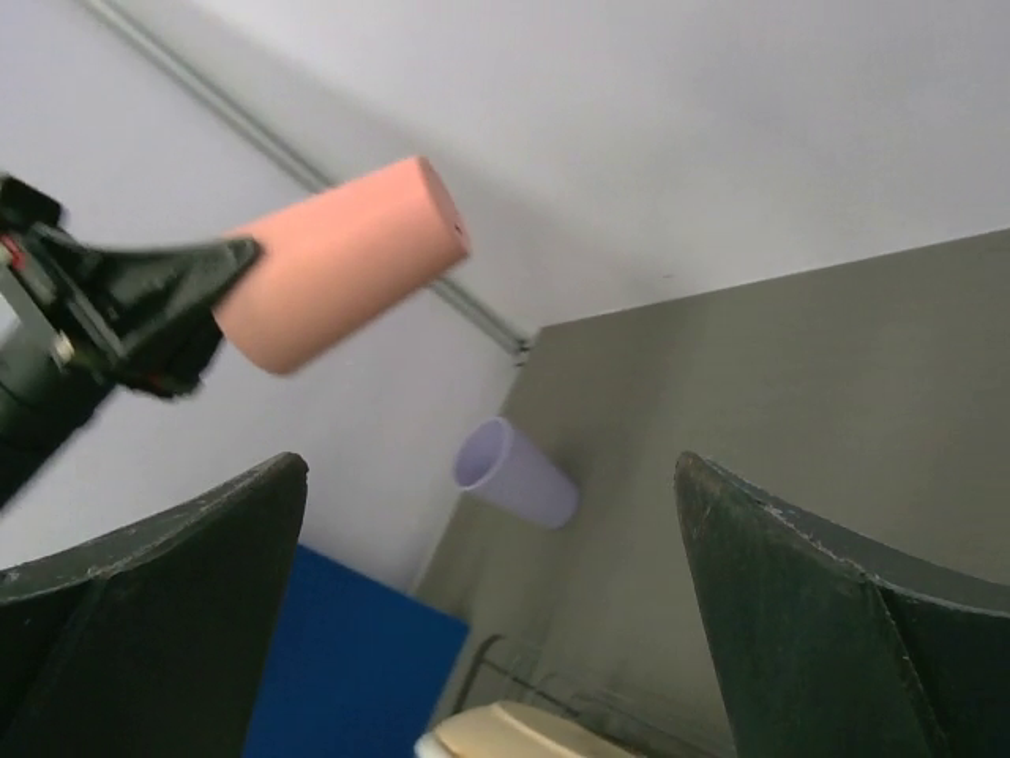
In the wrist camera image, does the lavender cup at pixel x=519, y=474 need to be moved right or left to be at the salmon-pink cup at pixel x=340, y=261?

left

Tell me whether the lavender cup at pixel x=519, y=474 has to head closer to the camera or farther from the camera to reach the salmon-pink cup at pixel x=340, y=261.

closer

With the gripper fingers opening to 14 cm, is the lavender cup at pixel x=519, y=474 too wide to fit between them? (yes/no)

no

